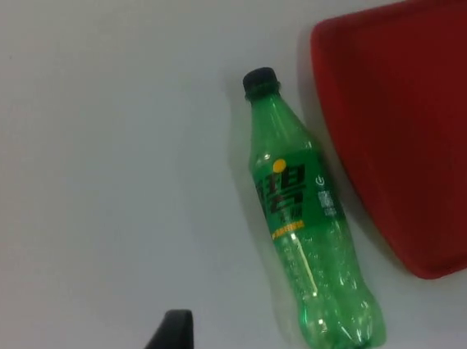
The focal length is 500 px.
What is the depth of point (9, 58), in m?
0.442
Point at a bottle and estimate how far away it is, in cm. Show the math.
Pixel: (340, 315)
Edge pixels: (268, 227), (338, 201)
Size in the image = √((338 - 268)² + (227 - 201)²) = 75 px
Real size ≈ 5.7 cm
Distance = focal length × real size / size in the image = 500 × 5.7 / 75 = 38.0 cm
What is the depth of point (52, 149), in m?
0.425
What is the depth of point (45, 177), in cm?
41.7
